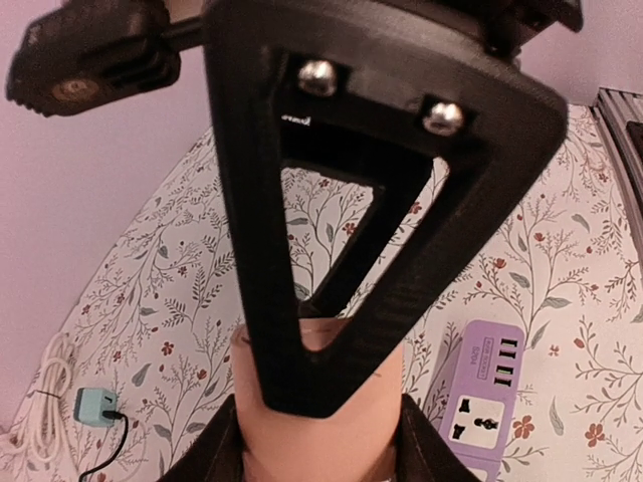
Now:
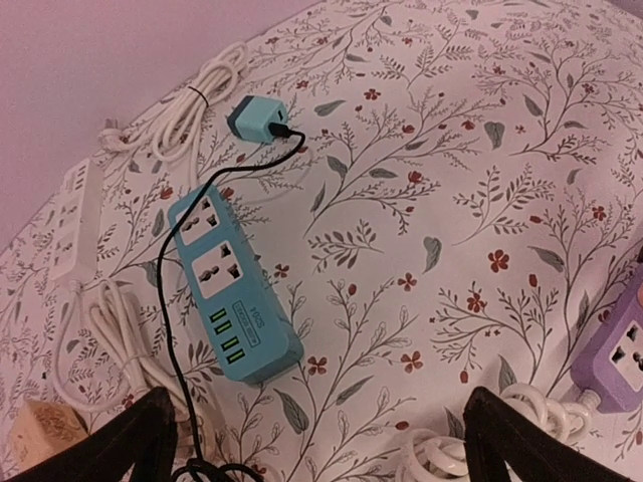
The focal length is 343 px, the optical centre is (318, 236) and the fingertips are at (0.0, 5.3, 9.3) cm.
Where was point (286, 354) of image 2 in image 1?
out of view
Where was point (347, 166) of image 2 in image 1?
[169, 429]
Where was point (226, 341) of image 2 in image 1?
out of view
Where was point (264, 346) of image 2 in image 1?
out of view
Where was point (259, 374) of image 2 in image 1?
out of view
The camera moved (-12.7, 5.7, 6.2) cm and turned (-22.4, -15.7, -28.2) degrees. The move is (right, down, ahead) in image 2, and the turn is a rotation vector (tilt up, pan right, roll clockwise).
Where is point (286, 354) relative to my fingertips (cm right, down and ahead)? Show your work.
Same point in image 1: out of view, so can't triangulate
Depth by eye ≈ 20.2 cm
Right of the camera ≈ -1.9 cm
Down from the camera ≈ 7.3 cm
Offset = (right, down, depth) − fingertips = (-1.9, 7.3, 20.2) − (0.0, 5.3, 9.3) = (-1.9, 2.0, 10.9) cm
Would the fingertips close on that exact spot? no
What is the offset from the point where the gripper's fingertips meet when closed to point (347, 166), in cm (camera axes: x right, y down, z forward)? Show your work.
Same point in image 1: (169, 429)
Lens distortion: too large to triangulate
Depth by eye ≈ 28.5 cm
Right of the camera = (x − centre x) × depth ÷ focal length = (347 − 318) × 28.5 ÷ 343 = 2.4 cm
Down from the camera = (y − centre y) × depth ÷ focal length = (166 − 236) × 28.5 ÷ 343 = -5.8 cm
Offset = (right, down, depth) − fingertips = (2.4, -5.8, 28.5) − (0.0, 5.3, 9.3) = (2.4, -11.1, 19.2) cm
Would the fingertips close on that exact spot? no
